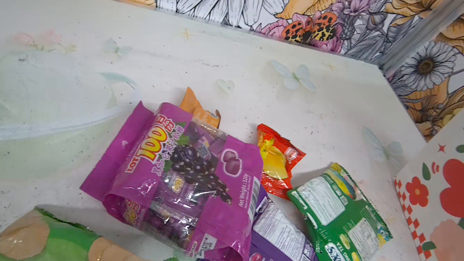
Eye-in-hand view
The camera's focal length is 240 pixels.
A bar sliding in from the left side of the image would reach which one last, the magenta pouch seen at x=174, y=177 or the red packet seen at x=281, y=155?
Answer: The red packet.
Sorting items by how far they are from the camera, farthest first, does the magenta pouch come after the red packet seen at x=281, y=155?
Answer: Yes.
If the arm swaps the places of the magenta pouch and the red packet seen at x=281, y=155, which way does the magenta pouch travel in the image, right or left?
Answer: Right.
Would the red packet seen at x=281, y=155 need a longer hook than the magenta pouch to pull it in to the camera?
Answer: Yes.
